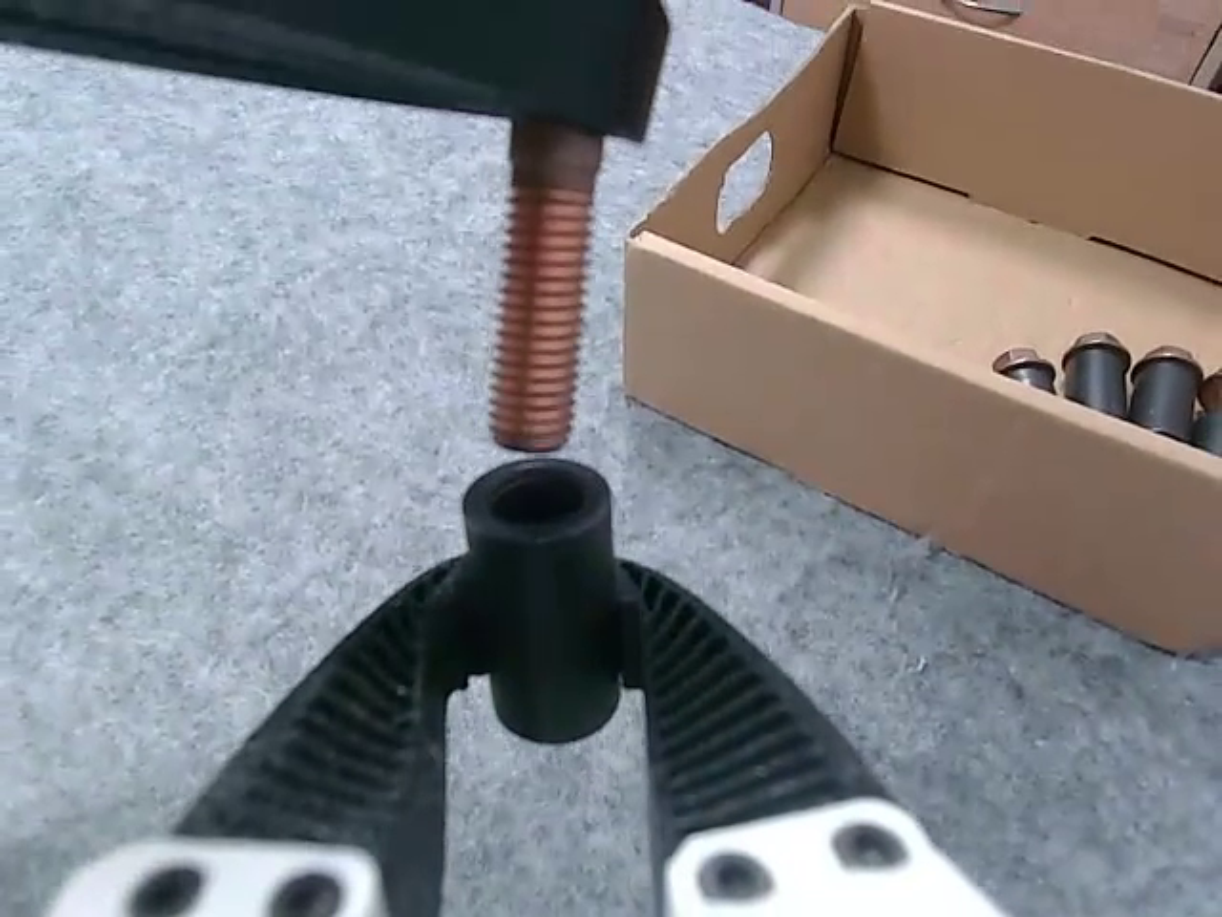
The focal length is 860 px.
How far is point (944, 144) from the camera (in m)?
0.359
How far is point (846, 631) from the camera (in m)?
0.235
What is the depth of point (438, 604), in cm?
11.4
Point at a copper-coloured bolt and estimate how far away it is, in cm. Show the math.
Position in the image: (558, 161)
Edges: (529, 452), (558, 126)
Size in the image = sqrt((558 - 529)^2 + (452 - 126)^2) = 327 px
Physical size ≈ 3.8 cm
Distance from the camera = focal length * physical size / size in the image = 860 * 3.8 / 327 = 10.0 cm
